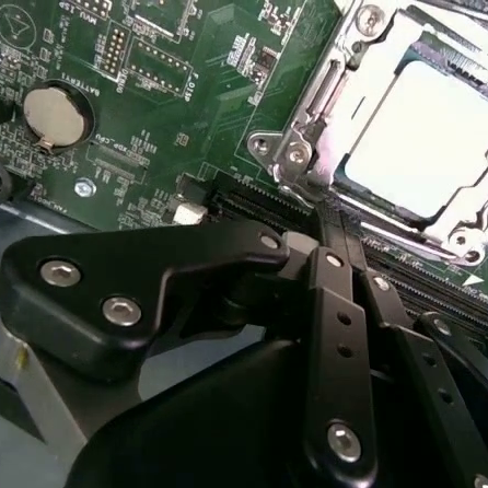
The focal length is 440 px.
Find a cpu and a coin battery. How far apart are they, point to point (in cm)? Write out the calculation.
Cpu: pixel (429, 137), depth ≈ 14.1 cm
Coin battery: pixel (57, 116), depth ≈ 14.4 cm
Gap across the image ≈ 12.4 cm
Depth gap = 14.4 − 14.1 = 0.3 cm
Distance = √(gap across the image² + depth gap²) = √(12.4² + 0.3²) = 12.4 cm
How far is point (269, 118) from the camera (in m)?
0.15
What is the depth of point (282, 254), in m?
0.11
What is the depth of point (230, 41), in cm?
13.6
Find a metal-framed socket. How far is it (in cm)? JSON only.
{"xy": [310, 132], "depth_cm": 14.6}
